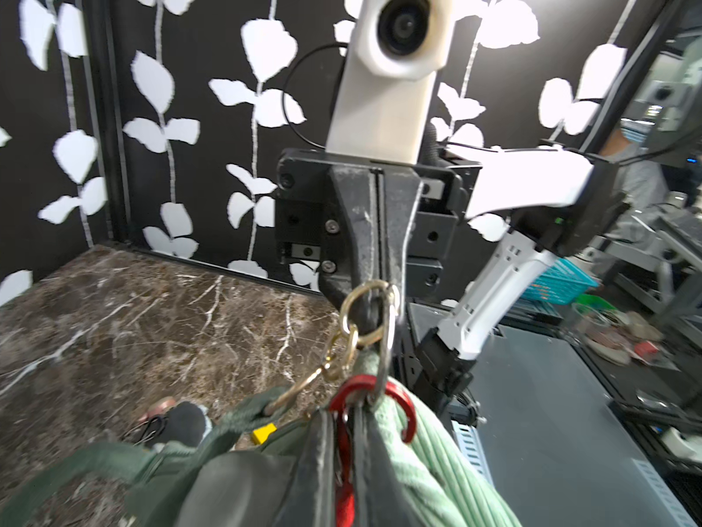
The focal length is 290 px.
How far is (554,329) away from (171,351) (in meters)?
1.029

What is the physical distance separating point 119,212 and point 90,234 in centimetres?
8.4

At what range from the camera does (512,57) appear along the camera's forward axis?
1.910ft

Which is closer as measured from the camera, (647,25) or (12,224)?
(12,224)

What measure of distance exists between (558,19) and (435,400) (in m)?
0.698

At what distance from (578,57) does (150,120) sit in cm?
90.7

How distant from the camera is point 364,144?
0.149 metres

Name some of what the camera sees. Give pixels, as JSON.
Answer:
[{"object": "red clip", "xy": [404, 401]}, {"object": "strap", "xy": [113, 460]}]

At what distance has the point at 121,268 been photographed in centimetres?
64.8

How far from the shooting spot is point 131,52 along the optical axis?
58.2 cm

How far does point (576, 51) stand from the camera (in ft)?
1.894

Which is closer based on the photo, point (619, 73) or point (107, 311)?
point (107, 311)

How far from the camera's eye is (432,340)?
49.6 centimetres

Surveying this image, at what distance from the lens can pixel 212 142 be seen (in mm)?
666

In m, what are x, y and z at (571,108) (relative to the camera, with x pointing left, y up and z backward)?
(-0.468, 0.308, -0.627)

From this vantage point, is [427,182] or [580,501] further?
[580,501]

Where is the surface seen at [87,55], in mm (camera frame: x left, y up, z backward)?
(522, 386, -561)

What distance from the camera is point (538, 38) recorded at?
56.8cm
